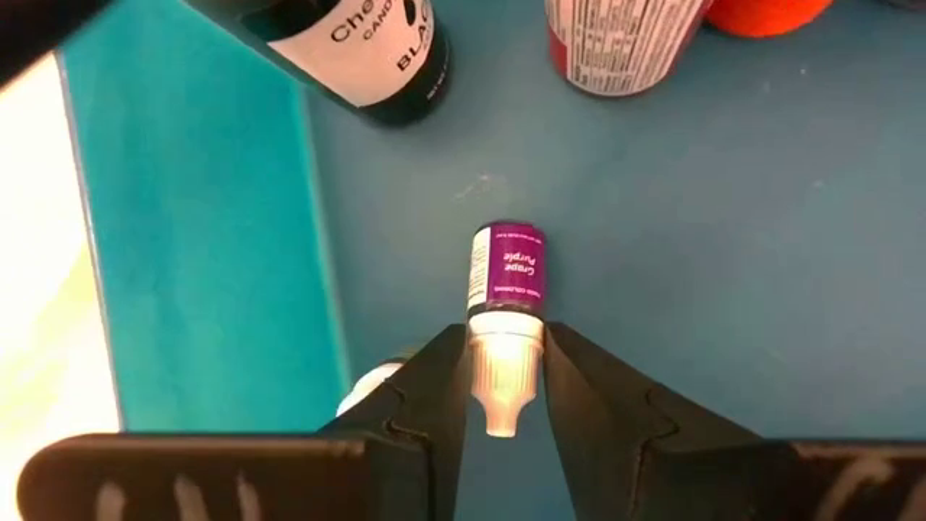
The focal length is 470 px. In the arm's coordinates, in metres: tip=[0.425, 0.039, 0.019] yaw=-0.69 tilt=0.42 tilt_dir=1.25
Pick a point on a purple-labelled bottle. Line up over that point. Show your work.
Purple-labelled bottle: at (505, 290)
Spot straight below the gripper: (509, 346)
Offset right in the image: about 0.000 m
Offset up in the image: about 0.013 m
Image right, in the arm's axes = (cos(yaw), sin(yaw)) = (cos(-0.69), sin(-0.69)) = (0.771, -0.637)
Image up, in the arm's axes = (-sin(yaw), cos(yaw)) = (0.637, 0.771)
Move = offset right * image right + offset up * image up = 0.000 * (0.771, -0.637) + 0.013 * (0.637, 0.771) = (0.008, 0.010) m
New position = tip + move = (0.425, 0.039) + (0.008, 0.010) = (0.433, 0.049) m
Distance to move = sqrt(0.008^2 + 0.010^2) = 0.013 m
Lined up to begin with (within 0.02 m)? 0.013 < 0.02, so yes
